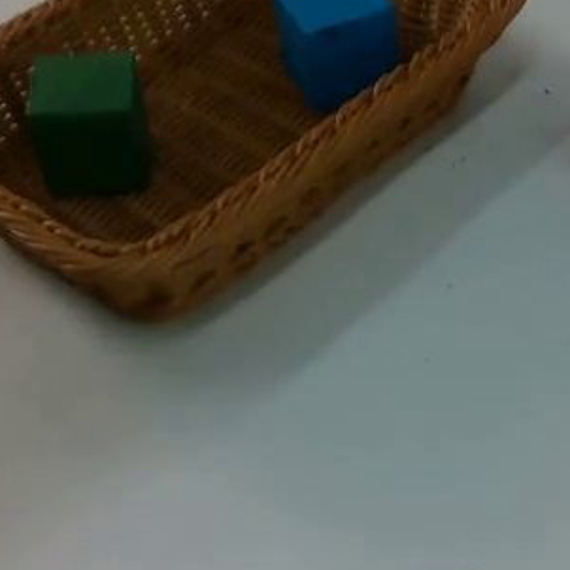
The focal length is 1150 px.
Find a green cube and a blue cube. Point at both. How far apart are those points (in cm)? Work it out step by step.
Green cube: pixel (89, 129), depth ~ 54.5 cm
Blue cube: pixel (336, 17), depth ~ 58.2 cm
Gap in the image plane ~ 13.2 cm
Depth gap = 58.2 - 54.5 = 3.7 cm
Distance = sqrt(gap in the image plane**2 + depth gap**2) = sqrt(13.2**2 + 3.7**2) = 13.7 cm
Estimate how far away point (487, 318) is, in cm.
52.7
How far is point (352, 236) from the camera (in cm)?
56.7
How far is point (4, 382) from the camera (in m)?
0.51
